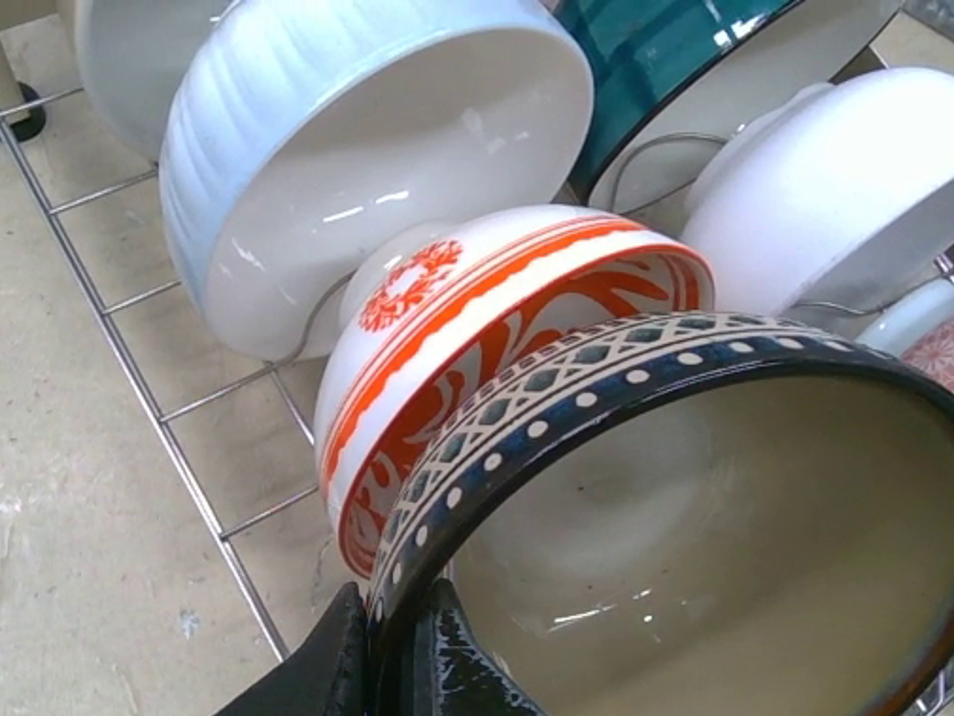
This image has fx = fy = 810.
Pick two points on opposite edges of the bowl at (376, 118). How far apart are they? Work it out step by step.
Actual span ≈ 10.4 cm
Edges: (161, 180), (562, 180)
Span in the image = 562 - 161 = 401 px
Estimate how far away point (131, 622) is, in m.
0.255
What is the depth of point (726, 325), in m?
0.119
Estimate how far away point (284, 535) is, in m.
0.273
